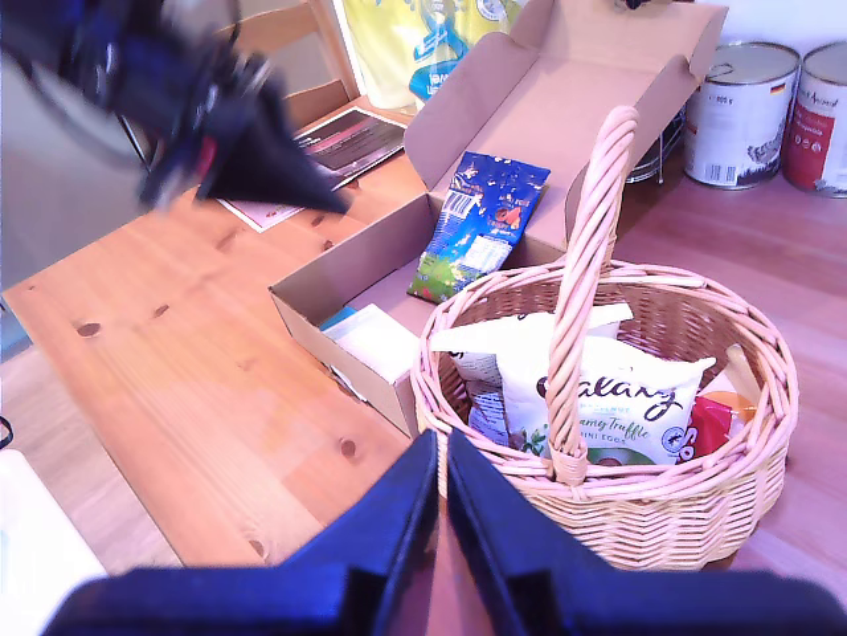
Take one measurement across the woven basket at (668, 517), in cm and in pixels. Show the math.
True size ~ 20.8 cm
Opposite edges: (504, 272), (768, 509)
Apparent size = sqrt((768 - 504)**2 + (509 - 272)**2) = 355 px
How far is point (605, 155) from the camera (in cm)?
23.5
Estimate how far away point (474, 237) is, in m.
0.563
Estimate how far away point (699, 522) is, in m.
0.301
